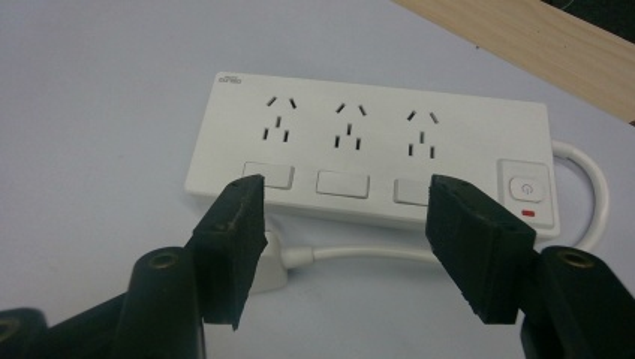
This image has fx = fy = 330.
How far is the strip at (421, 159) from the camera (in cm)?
19.3
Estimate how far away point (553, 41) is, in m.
0.268
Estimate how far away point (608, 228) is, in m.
0.195
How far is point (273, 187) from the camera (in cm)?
18.7
